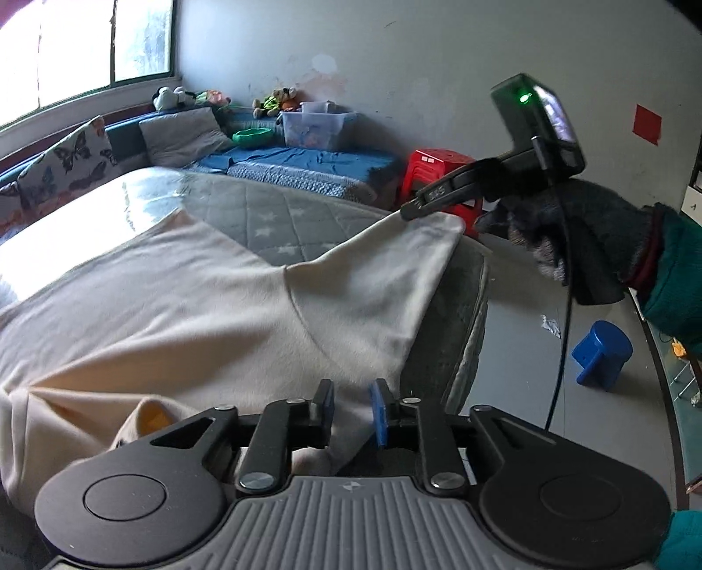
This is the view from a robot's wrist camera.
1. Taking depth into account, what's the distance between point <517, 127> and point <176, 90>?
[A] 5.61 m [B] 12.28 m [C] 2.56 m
C
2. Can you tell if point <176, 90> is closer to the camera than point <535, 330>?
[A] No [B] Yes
A
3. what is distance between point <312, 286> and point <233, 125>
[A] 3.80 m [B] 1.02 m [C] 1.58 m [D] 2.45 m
D
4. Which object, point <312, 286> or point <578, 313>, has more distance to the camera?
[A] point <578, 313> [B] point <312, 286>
A
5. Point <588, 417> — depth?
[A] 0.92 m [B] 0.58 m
A
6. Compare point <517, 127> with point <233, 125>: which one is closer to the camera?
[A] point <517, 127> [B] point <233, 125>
A
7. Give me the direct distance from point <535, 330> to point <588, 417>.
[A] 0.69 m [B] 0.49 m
B
